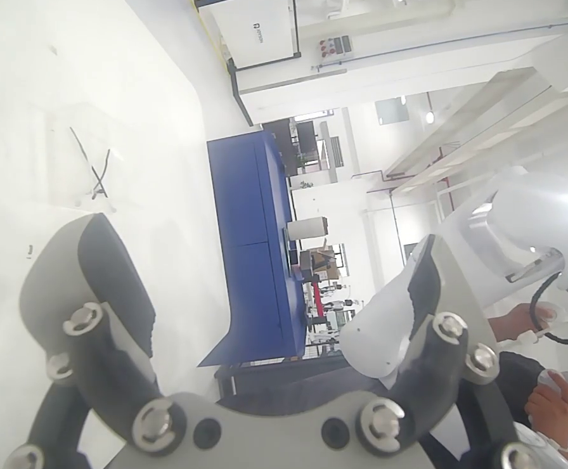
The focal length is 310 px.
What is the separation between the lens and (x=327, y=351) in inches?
92.83

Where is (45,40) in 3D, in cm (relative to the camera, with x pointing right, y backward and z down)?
(-23.5, -27.2, -19.0)

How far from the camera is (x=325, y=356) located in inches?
86.46

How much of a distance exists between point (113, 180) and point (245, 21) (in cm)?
418.0

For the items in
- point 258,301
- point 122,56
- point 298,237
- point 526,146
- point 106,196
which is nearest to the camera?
point 106,196

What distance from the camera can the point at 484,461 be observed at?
0.217 ft

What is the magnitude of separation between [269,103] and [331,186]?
10.486 ft

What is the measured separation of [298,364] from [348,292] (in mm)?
5404

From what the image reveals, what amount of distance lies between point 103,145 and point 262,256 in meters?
0.530

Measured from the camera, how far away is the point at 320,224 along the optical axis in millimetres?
1133

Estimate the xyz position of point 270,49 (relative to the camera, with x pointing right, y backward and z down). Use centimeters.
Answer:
(-19.2, -415.7, -261.1)

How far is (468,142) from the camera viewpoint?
5449mm

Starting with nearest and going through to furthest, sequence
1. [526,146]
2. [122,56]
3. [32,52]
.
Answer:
[32,52], [122,56], [526,146]

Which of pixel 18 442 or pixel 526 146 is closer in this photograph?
pixel 18 442

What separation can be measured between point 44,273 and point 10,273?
0.195 m

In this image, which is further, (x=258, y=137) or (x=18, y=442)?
(x=258, y=137)

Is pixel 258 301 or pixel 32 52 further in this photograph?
pixel 258 301

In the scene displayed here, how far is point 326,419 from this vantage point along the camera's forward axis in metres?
0.063

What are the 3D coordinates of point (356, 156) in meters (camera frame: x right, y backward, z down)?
(1.758, -7.326, -1.879)

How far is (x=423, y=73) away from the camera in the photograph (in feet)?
14.111

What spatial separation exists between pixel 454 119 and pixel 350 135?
2252 millimetres

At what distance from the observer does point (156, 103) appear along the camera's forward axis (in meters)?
0.507

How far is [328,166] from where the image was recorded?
7318mm
